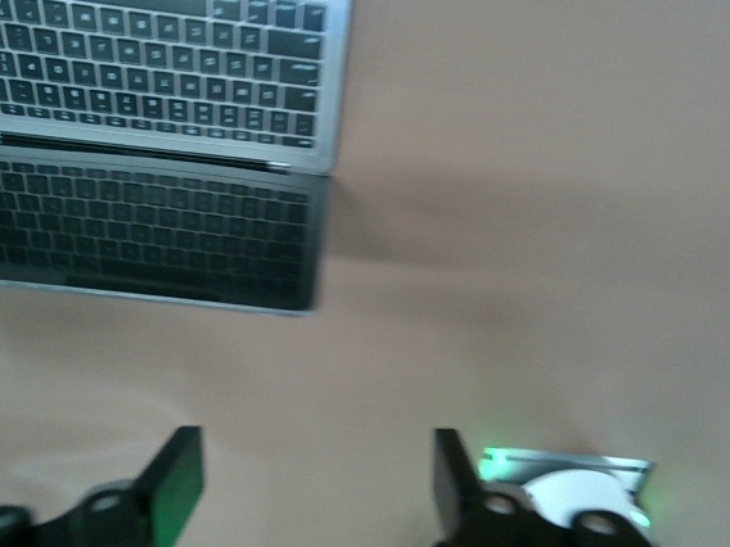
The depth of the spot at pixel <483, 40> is 14.3 inches.
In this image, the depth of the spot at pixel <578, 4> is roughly 13.9 inches.
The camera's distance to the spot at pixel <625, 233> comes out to 17.3 inches.
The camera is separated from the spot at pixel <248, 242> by 12.3 inches.
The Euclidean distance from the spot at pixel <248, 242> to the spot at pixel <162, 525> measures 8.3 inches.
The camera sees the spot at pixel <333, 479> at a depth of 22.4 inches.
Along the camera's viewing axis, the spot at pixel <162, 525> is 4.8 inches out.
